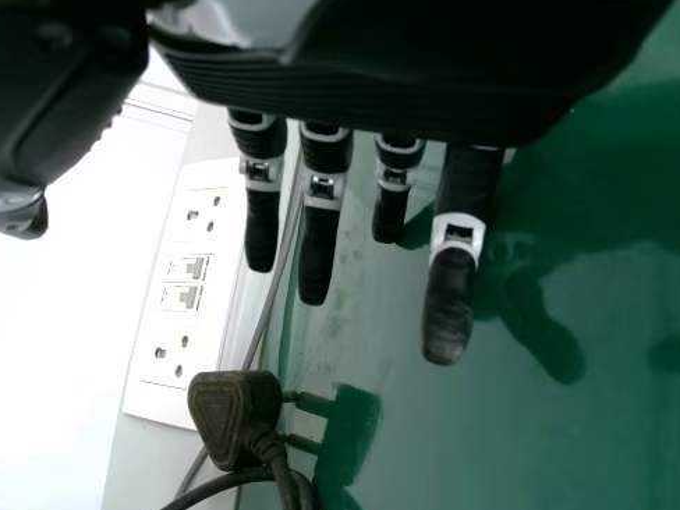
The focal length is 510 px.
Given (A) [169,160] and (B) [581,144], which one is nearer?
(B) [581,144]

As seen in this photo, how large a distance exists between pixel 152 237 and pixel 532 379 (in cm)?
41.8

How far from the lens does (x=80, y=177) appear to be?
0.45 meters

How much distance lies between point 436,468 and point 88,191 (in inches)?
16.50

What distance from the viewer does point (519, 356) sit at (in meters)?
0.15

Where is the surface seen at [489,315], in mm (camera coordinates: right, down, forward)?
(49, 20, 162)

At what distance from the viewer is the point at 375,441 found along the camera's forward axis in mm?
209

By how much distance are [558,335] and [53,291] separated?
17.47 inches

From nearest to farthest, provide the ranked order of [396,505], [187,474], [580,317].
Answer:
1. [580,317]
2. [396,505]
3. [187,474]

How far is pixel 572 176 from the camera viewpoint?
5.52 inches

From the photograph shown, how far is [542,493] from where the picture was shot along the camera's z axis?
12.6cm

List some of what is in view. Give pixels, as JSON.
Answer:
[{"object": "plug", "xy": [227, 410]}]

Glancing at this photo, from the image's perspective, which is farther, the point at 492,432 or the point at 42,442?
the point at 42,442

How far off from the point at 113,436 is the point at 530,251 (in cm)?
42.6

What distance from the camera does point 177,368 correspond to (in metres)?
0.42

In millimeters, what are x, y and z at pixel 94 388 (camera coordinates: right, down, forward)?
(-233, 128, 441)

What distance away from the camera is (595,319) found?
12.4cm

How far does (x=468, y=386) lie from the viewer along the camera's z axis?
165mm
